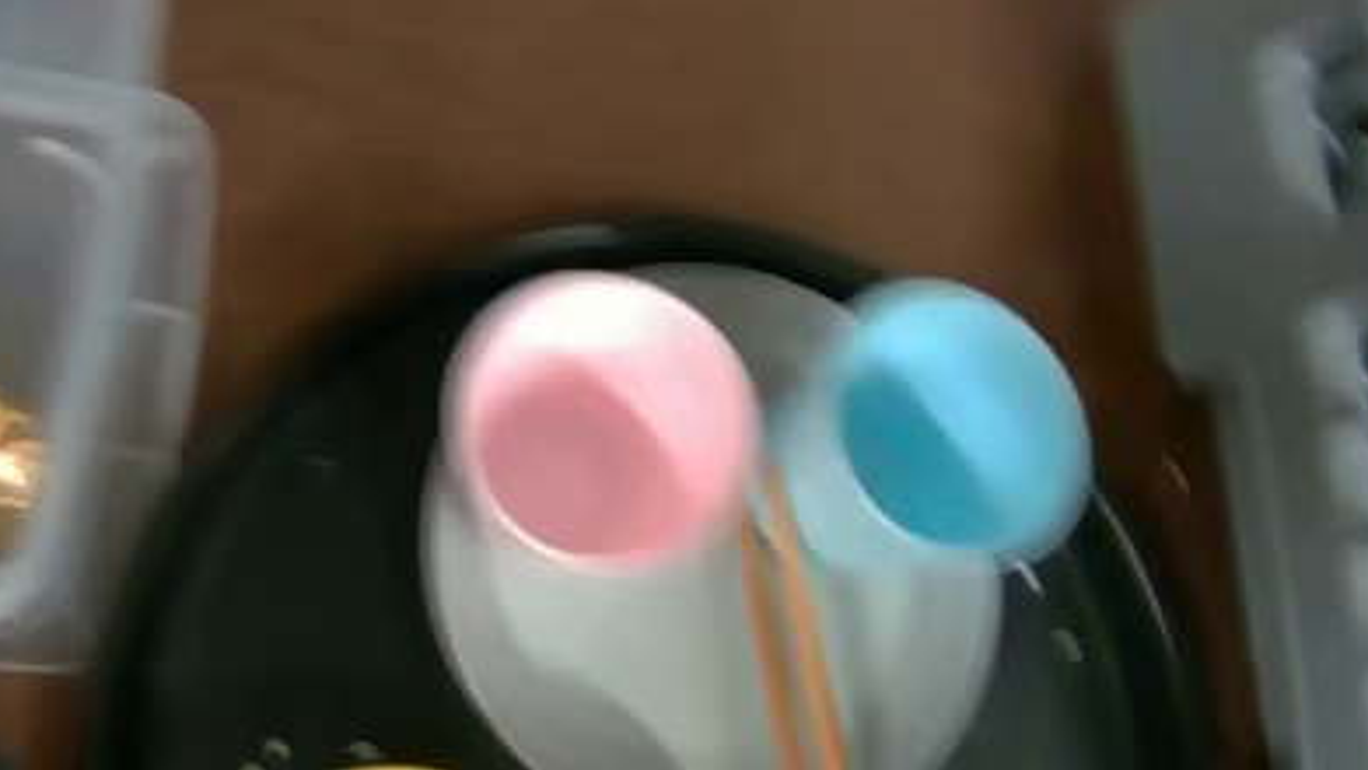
Which vertical rule-of-thirds line is the black tray located at (x=274, y=677) farther from: left or right?
(1) left (2) right

(2)

To tow the black tray located at (x=274, y=677) toward the nearer side edge of the picture, do you pull it right?
(1) no (2) yes

(1)

